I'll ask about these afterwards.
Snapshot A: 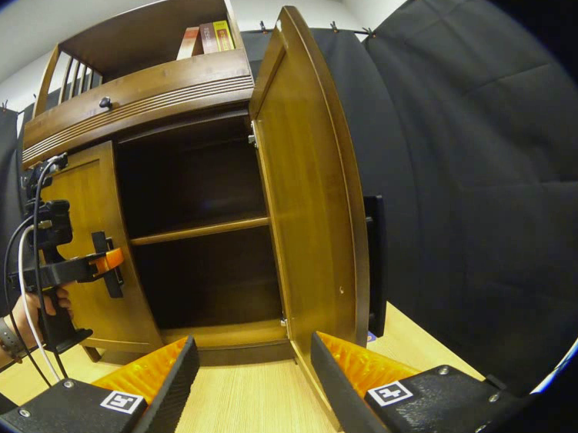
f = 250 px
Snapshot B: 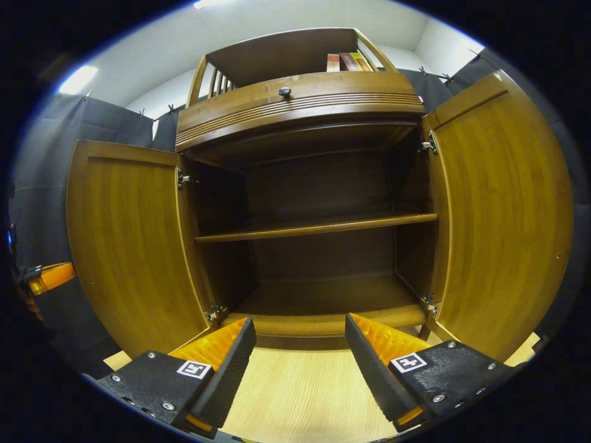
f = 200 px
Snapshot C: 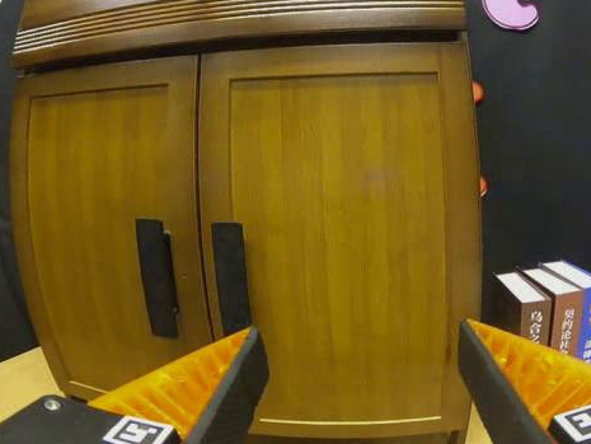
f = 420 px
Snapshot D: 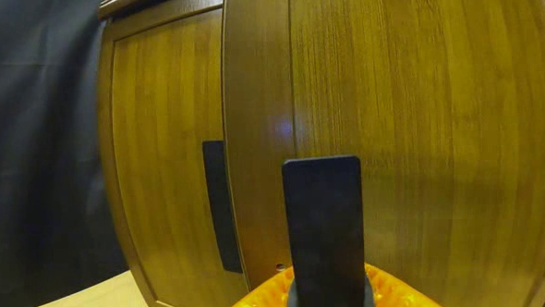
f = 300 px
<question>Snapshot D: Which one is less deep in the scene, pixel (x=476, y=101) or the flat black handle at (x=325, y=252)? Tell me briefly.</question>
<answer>the flat black handle at (x=325, y=252)</answer>
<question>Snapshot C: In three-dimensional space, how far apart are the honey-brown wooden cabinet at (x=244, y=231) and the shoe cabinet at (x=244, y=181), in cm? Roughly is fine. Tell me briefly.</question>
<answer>About 6 cm apart.</answer>
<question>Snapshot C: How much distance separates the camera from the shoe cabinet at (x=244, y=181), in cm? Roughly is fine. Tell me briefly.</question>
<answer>The camera is 41 cm from the shoe cabinet at (x=244, y=181).</answer>
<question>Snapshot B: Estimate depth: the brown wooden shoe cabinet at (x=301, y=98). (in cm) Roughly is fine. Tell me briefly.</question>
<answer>34 cm from the camera.</answer>
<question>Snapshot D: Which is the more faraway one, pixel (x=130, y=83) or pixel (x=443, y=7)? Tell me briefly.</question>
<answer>The farther one is pixel (x=130, y=83).</answer>
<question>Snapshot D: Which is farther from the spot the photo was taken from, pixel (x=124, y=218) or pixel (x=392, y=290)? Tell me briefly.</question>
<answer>Pixel (x=124, y=218) is further away.</answer>
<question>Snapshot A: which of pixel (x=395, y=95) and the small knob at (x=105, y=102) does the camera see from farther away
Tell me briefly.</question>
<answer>Pixel (x=395, y=95) lies farther out.</answer>
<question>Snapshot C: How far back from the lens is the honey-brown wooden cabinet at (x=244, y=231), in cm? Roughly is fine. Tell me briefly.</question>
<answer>About 42 cm.</answer>
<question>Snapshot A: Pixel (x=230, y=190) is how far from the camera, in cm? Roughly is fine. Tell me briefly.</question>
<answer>79 cm or so.</answer>
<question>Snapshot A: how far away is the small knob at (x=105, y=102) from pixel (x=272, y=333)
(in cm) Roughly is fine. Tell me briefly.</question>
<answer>That's roughly 65 cm.</answer>
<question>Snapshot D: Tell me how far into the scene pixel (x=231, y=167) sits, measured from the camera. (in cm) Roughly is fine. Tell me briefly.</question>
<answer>Pixel (x=231, y=167) sits about 16 cm away.</answer>
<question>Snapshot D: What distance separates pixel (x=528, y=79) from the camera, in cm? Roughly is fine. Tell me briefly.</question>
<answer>Looks like 16 cm.</answer>
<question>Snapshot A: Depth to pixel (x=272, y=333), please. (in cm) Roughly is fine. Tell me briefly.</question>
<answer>The camera is 48 cm from pixel (x=272, y=333).</answer>
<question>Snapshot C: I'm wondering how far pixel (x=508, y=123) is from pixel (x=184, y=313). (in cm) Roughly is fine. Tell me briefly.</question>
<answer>I'd say 80 cm.</answer>
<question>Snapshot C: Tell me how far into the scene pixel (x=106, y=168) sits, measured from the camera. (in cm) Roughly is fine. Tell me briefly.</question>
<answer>About 43 cm from the camera.</answer>
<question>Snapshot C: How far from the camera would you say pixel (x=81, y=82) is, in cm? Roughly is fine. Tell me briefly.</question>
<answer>It's 42 cm away.</answer>
